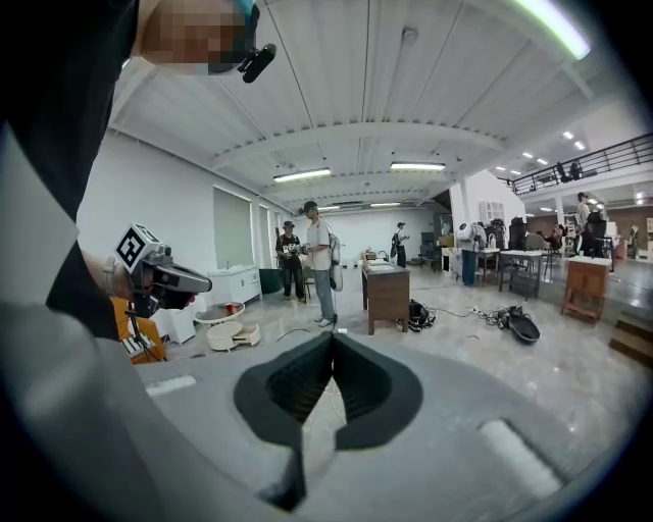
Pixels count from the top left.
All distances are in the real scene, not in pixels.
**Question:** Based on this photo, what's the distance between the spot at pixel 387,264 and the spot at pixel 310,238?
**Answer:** Somewhere around 113cm.

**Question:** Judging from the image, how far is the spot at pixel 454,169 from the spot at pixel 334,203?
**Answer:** Looks like 375cm.

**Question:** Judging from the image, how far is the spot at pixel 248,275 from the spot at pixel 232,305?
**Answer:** ~136cm

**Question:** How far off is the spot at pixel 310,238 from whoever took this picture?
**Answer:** I'd say 196cm.

